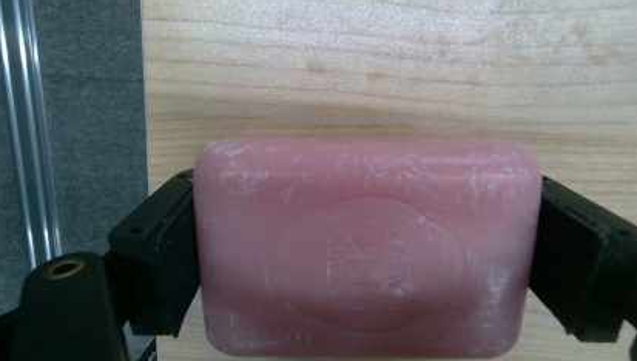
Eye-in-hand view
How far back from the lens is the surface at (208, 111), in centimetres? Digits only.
9.5
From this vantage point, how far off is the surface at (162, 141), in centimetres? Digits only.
9.8
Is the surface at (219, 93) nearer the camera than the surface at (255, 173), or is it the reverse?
surface at (255, 173)
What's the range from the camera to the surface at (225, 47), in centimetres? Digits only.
9.1
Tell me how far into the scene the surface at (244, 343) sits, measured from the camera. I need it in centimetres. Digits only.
7.9
